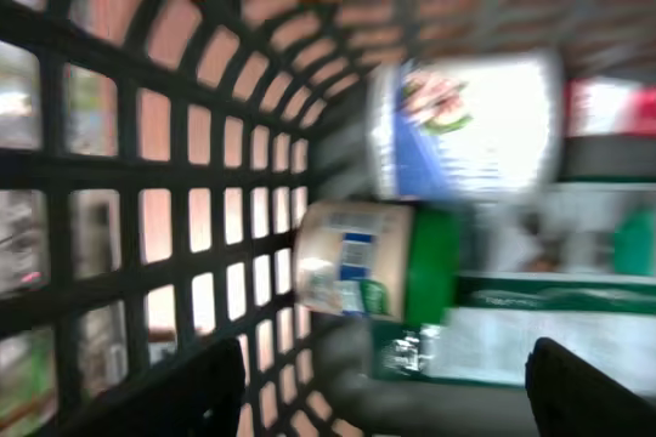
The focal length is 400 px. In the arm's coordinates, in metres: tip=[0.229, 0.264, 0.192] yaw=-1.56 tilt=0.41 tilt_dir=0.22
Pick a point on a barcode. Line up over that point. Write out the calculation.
Barcode: at (345, 222)
Going straight down, the gripper lands at: (400, 275)
Offset right in the image ~ -0.030 m
Offset up in the image ~ 0.025 m
Image right, in the arm's axes = (cos(yaw), sin(yaw)) = (cos(-1.56), sin(-1.56)) = (0.011, -1.000)
Image up, in the arm's axes = (-sin(yaw), cos(yaw)) = (1.000, 0.011)
Move = offset right * image right + offset up * image up = -0.030 * (0.011, -1.000) + 0.025 * (1.000, 0.011) = (0.025, 0.030) m
Goal = tip + move = (0.229, 0.264) + (0.025, 0.030) = (0.254, 0.294) m
Length of the move = sqrt(0.025**2 + 0.030**2) = 0.039 m
Lined up already (within 0.02 m)? 0.039 >= 0.02, so no
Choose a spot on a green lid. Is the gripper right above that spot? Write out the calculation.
Green lid: at (434, 253)
Going straight down, the gripper lands at: (400, 275)
Offset right in the image ~ 0.017 m
Offset up in the image ~ 0.012 m
Image right, in the arm's axes = (cos(yaw), sin(yaw)) = (cos(-1.56), sin(-1.56)) = (0.011, -1.000)
Image up, in the arm's axes = (-sin(yaw), cos(yaw)) = (1.000, 0.011)
Move = offset right * image right + offset up * image up = 0.017 * (0.011, -1.000) + 0.012 * (1.000, 0.011) = (0.012, -0.017) m
Goal = tip + move = (0.229, 0.264) + (0.012, -0.017) = (0.241, 0.247) m
Length of the move = sqrt(0.012**2 + (-0.017)**2) = 0.021 m
Lined up (within 0.02 m)? 0.021 >= 0.02, so no
